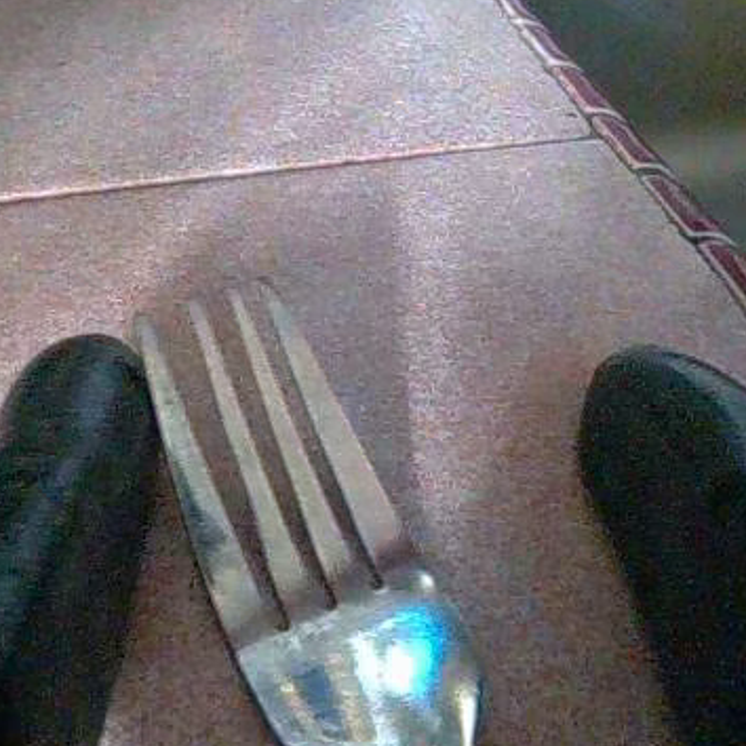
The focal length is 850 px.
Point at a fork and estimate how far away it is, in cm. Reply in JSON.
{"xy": [363, 685], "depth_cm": 8.4}
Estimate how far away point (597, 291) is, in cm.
14.0
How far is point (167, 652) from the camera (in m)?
0.09
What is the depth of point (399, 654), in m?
0.09
